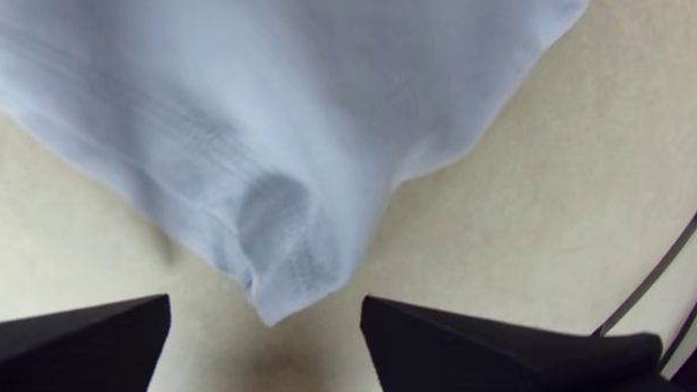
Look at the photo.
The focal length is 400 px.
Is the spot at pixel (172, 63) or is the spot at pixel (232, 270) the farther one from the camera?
spot at pixel (232, 270)
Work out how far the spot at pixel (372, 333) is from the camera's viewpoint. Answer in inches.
4.3
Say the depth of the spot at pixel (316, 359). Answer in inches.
6.0
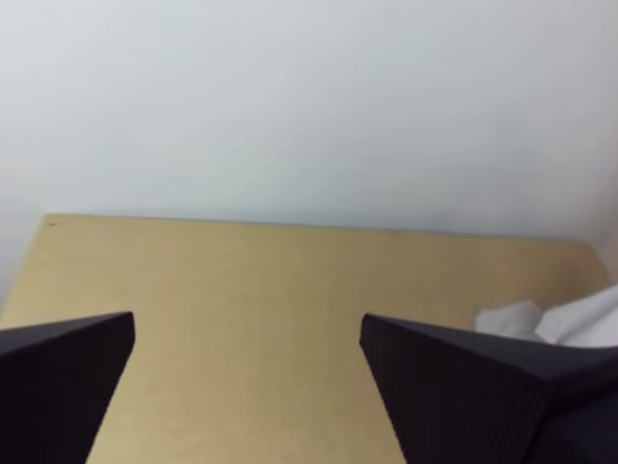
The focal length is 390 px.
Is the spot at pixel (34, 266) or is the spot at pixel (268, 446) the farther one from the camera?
spot at pixel (34, 266)
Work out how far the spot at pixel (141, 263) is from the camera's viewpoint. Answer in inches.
19.8
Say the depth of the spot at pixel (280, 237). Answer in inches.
23.9
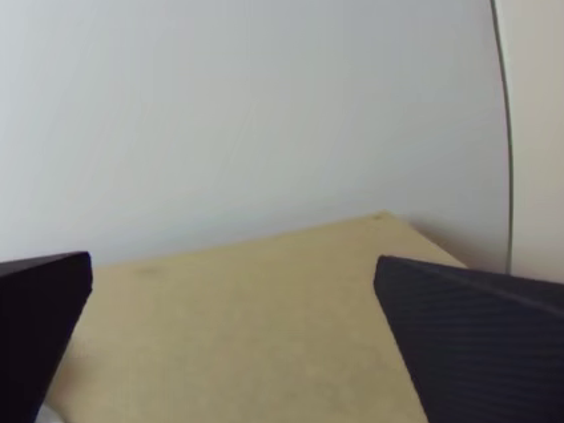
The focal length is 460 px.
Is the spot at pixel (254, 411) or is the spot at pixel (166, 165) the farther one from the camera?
spot at pixel (166, 165)
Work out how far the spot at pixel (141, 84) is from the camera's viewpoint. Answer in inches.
21.2
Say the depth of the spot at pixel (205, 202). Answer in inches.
23.6
